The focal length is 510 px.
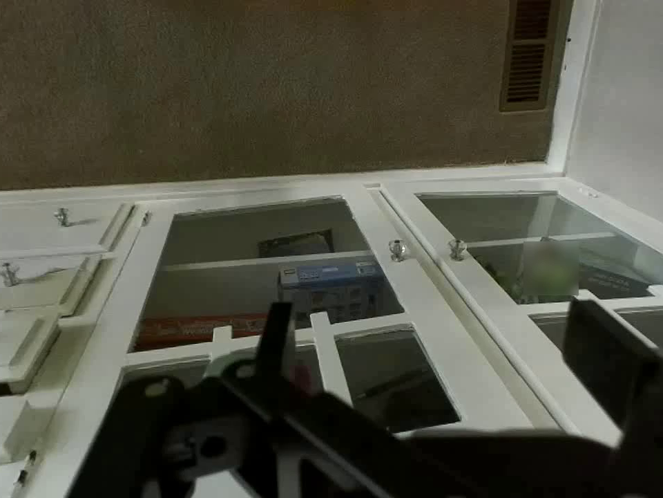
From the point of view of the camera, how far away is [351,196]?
1203 mm

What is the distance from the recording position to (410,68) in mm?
1236

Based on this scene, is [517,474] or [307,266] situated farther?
[307,266]

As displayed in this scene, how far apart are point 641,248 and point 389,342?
65.5 centimetres

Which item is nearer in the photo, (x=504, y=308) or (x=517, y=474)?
(x=517, y=474)

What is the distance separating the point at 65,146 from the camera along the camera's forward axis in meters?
1.19

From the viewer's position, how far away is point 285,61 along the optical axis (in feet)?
3.87

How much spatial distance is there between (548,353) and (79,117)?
3.574 feet

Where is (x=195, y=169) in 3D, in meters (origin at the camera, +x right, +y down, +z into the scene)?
(-0.339, -0.197, 1.266)

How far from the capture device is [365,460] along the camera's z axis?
0.267 ft

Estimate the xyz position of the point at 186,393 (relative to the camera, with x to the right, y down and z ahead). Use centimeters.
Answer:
(-3.3, 3.3, 11.4)

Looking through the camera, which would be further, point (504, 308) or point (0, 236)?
point (0, 236)

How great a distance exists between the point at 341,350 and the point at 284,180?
700 mm

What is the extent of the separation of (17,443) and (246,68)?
90.8cm

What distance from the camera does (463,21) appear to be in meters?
1.20

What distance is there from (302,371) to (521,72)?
1.02 meters

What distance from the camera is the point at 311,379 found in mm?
696

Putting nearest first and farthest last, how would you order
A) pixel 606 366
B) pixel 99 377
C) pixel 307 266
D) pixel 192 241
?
pixel 606 366, pixel 99 377, pixel 307 266, pixel 192 241

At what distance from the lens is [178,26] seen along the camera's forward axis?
110.8 centimetres

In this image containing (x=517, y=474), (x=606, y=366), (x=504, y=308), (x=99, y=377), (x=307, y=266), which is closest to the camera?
(x=517, y=474)

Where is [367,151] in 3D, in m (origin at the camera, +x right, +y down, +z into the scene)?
(0.095, -0.253, 1.321)

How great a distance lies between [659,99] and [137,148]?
3.823 feet

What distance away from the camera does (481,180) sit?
134.5 centimetres
